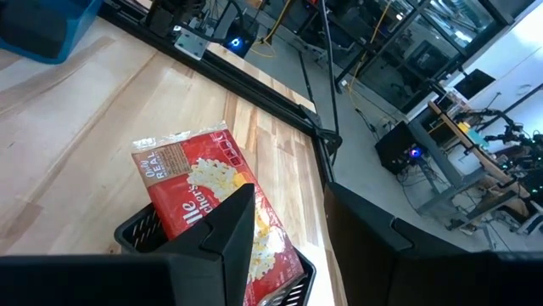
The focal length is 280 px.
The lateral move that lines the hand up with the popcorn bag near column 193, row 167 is seventy-eight millimetres to the left.
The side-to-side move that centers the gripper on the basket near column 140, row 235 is one hundred twelve millimetres to the left.
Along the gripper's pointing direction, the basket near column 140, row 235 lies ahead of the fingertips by eighty-two millimetres.
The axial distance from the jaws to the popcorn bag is one hundred twenty-three millimetres.
